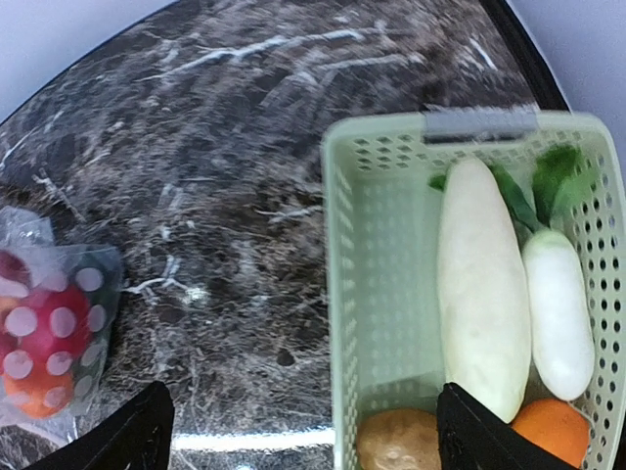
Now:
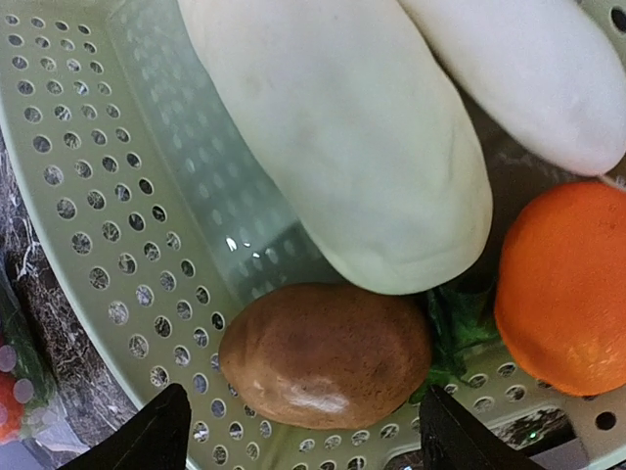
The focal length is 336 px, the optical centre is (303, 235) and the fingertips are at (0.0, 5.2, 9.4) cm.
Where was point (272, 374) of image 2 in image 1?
[404, 451]
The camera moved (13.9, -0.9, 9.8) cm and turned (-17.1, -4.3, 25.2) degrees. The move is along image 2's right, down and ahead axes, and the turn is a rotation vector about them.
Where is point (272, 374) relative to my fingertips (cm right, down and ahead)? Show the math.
Match in image 1: (404, 451)
Lens distortion: too large to triangulate
Depth by eye ≈ 11.4 cm
Right of the camera ≈ -1.1 cm
Down from the camera ≈ 5.0 cm
Offset = (right, down, depth) - fingertips = (-1.1, 5.0, 11.4) - (0.0, 5.2, 9.4) = (-1.1, -0.2, 2.0) cm
Between the fingers? no
